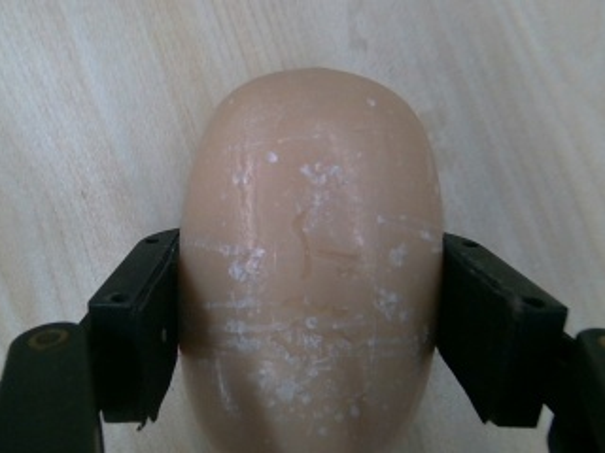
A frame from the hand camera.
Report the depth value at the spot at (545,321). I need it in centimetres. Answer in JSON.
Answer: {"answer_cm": 6.8}
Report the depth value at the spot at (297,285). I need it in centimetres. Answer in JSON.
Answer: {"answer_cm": 7.0}
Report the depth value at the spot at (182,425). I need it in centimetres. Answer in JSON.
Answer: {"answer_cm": 10.6}
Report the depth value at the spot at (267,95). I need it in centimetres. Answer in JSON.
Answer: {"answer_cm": 7.7}
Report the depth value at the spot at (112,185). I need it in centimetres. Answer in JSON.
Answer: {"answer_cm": 10.4}
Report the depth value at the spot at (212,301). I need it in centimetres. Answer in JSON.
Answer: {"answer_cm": 7.3}
